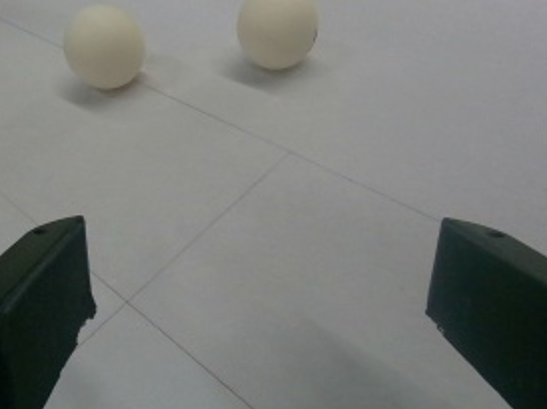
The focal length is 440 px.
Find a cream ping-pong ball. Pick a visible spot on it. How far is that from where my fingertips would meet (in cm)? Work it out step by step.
Where the fingertips would meet: pixel (253, 244), depth ≈ 11.2 cm
Cream ping-pong ball: pixel (102, 36), depth ≈ 20.2 cm
Forward = object depth - fingertip depth = 20.2 - 11.2 = 9.0 cm
Right of the fingertips ≈ -6.3 cm
Down from the fingertips ≈ -9.2 cm
Total distance = √(forward² + right² + down²) = √(9.0² + (-6.3)² + (-9.2)²) = 14.3 cm
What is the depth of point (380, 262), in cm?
14.7
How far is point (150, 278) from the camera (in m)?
0.15
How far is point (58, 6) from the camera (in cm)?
30.5
